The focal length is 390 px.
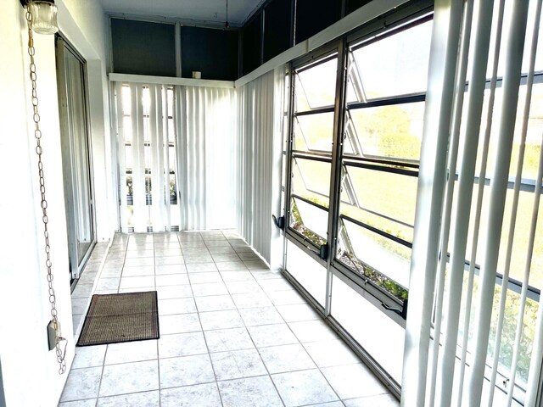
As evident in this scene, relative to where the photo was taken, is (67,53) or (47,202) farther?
(67,53)

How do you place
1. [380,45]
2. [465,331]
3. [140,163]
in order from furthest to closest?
[140,163] → [380,45] → [465,331]

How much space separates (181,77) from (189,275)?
316 cm

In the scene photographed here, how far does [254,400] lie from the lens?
2.24 m

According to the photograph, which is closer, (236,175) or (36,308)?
(36,308)

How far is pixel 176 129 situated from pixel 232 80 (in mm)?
1146

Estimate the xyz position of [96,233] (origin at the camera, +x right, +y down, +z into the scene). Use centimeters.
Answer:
(-225, 39, 500)

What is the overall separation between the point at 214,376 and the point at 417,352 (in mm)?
1257

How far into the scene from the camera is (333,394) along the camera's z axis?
2.31 m

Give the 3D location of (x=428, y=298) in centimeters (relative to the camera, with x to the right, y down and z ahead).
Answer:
(72, 43, 179)

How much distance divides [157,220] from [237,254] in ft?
5.46

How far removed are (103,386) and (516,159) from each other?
2436 millimetres

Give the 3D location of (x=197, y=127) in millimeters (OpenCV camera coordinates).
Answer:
(-1117, -1143, 5855)

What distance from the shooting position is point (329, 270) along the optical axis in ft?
10.4

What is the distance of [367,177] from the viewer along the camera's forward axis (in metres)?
2.59

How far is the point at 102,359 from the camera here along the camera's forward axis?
2604 millimetres

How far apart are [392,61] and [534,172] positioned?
125 centimetres

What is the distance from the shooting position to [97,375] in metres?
2.42

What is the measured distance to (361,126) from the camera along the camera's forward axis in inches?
106

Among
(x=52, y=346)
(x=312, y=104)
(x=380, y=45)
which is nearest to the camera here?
(x=52, y=346)

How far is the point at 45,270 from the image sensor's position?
1995 mm

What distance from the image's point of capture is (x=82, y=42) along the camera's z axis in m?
3.70

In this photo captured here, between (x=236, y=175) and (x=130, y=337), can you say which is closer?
(x=130, y=337)
